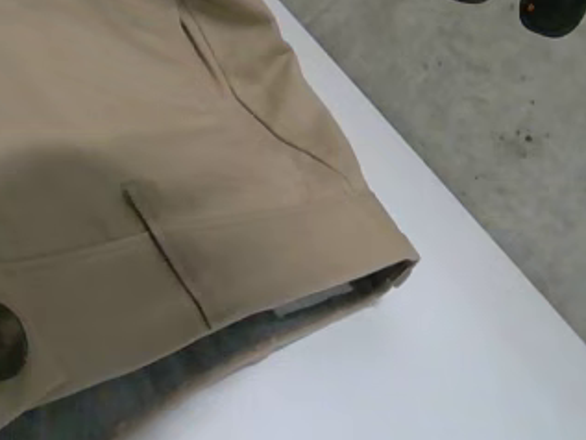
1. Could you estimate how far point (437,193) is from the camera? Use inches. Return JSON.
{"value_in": 23.9}
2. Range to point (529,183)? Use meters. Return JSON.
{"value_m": 0.616}
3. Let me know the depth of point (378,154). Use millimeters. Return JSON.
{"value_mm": 561}
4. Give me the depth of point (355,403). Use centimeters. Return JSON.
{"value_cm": 28.2}
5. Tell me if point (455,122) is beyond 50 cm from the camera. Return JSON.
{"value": true}
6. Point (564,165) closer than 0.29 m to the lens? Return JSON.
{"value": false}
